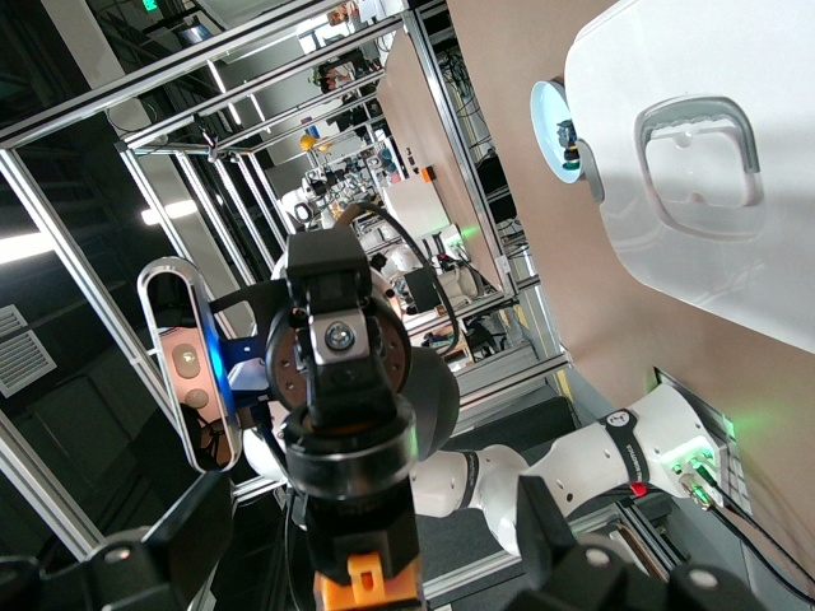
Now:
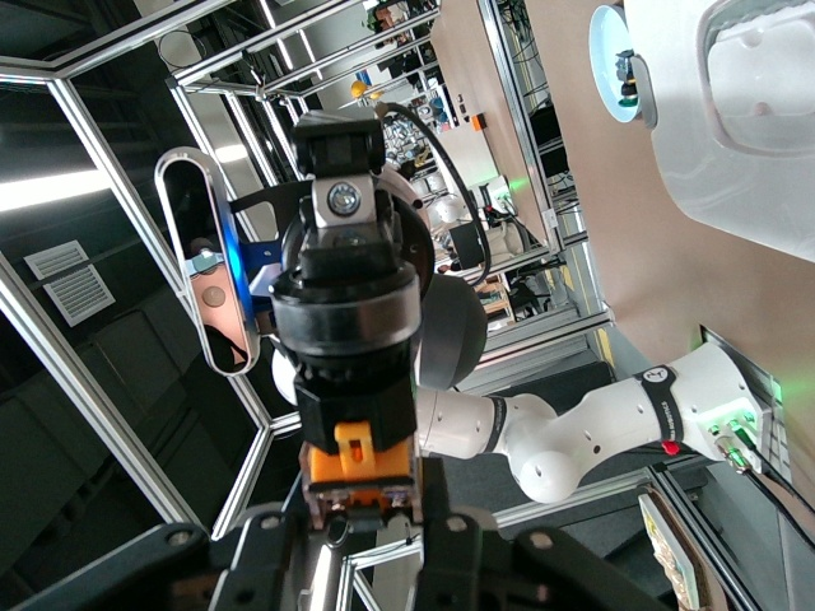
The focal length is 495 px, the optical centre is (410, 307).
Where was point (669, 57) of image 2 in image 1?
[610, 145]
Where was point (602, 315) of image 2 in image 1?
[560, 357]
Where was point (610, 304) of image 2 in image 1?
[567, 346]
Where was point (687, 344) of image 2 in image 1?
[643, 385]
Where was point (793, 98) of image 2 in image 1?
[722, 193]
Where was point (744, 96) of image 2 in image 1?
[680, 185]
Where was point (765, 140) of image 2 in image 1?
[702, 224]
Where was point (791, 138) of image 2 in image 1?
[723, 224]
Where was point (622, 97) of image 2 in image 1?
[565, 161]
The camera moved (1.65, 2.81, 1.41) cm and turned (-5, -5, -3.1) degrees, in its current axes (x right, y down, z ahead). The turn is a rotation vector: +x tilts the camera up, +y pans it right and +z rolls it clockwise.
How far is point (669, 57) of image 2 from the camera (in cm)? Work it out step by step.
In image 1: (610, 145)
Lens distortion: small
With the camera's turn undone = (610, 145) rotated by (5, 5, 3.1) degrees = (681, 101)
Parallax in y = 101 − 57 = 44 px
Pixels from centre = 101 − 307 = -206 px
Depth = (focal length × move down − pixels from centre × move ahead) ÷ parallax = (495 × 2.81 − (-206) × 1.41) ÷ 44 = (1390.95 − (-290.46)) ÷ 44 = 1681.41 ÷ 44 = 38.2 cm
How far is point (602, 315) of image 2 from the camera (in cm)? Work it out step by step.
In image 1: (560, 357)
Lens distortion: small
With the camera's turn undone = (560, 357) rotated by (5, 5, 3.1) degrees = (606, 324)
Parallax in y = 324 − 315 = 9 px, too small to triangulate
Depth ≈ 151.0 cm
